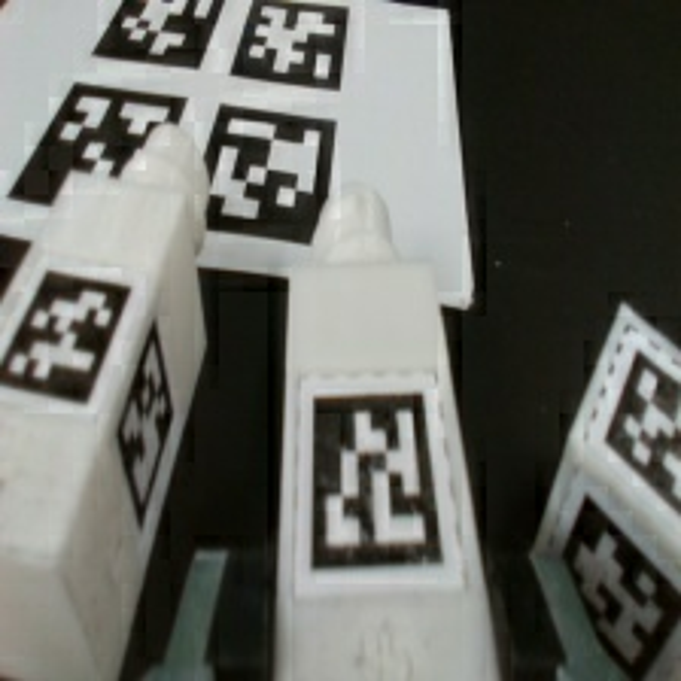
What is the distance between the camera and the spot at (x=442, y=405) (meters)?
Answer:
0.082 m.
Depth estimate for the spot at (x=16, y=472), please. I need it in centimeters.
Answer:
8.4 cm.
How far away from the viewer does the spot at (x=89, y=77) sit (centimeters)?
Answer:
20.2 cm.
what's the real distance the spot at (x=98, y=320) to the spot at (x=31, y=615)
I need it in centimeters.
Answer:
3.4 cm.
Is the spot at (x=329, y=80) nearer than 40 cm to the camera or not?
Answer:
Yep.
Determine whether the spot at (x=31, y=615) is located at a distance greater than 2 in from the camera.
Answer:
Yep.
